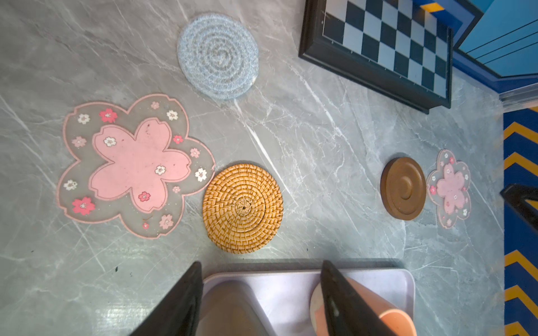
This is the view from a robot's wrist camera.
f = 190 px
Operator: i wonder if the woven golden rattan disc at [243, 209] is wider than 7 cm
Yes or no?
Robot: Yes.
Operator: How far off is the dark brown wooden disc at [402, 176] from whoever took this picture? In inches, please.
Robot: ~13.7 in.
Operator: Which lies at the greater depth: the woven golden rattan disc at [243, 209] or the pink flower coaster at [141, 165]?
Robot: The woven golden rattan disc.
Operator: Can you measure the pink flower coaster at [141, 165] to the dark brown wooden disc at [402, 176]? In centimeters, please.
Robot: ~42.0 cm.
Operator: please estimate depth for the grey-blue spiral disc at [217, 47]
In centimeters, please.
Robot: ~25.0 cm.
